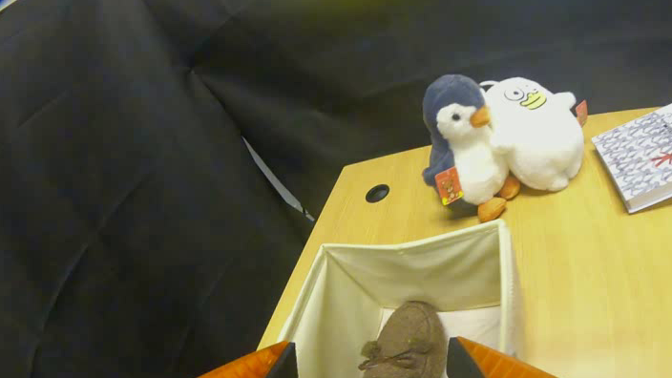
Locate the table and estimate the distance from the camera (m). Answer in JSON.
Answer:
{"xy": [610, 288], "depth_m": 0.239}

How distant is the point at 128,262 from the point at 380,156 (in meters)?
0.698

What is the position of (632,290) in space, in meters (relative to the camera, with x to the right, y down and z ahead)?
(0.335, 0.121, 0.216)

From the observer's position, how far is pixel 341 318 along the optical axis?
0.317 m

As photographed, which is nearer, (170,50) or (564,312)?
(564,312)

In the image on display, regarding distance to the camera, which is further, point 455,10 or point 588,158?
point 455,10

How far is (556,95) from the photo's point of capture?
1.287 ft

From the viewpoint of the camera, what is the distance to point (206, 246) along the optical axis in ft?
2.480

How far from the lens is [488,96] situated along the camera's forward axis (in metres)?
0.385

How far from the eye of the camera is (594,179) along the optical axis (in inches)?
14.29

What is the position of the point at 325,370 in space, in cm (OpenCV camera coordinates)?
(-1.7, 21.6, 27.6)

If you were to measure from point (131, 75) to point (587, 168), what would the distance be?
1003mm

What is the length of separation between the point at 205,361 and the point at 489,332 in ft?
2.414

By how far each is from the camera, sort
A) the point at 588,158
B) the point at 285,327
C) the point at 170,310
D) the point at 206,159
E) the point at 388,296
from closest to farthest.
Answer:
the point at 285,327 → the point at 388,296 → the point at 588,158 → the point at 170,310 → the point at 206,159

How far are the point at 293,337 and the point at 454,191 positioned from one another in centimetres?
30.5

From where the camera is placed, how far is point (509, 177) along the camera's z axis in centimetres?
42.7

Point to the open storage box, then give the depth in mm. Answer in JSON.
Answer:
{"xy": [421, 263], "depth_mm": 287}

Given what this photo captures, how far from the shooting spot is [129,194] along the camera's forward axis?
62.8 centimetres

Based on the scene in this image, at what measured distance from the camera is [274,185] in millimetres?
987
